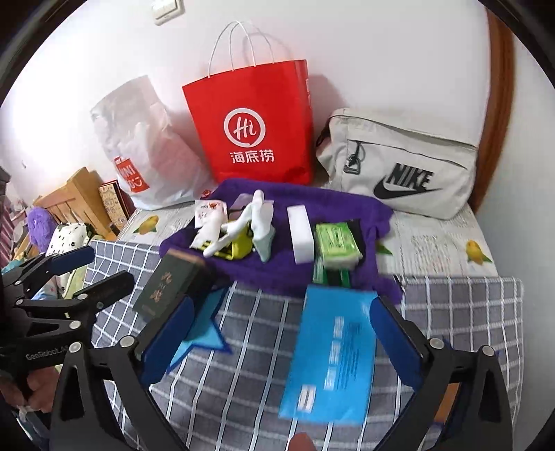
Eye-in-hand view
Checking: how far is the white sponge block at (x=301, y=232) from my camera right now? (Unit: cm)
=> The camera is 30.9 centimetres from the white sponge block at (x=301, y=232).
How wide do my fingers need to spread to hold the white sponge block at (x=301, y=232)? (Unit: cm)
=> roughly 3.1 centimetres
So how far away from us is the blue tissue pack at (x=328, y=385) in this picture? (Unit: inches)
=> Close to 6.6 inches.
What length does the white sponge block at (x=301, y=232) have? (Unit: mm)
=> Looks like 94 millimetres.
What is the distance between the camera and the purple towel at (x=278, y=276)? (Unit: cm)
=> Depth: 28.5 centimetres.
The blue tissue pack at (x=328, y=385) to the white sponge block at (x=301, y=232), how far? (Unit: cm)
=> Roughly 20.8 centimetres in a straight line.
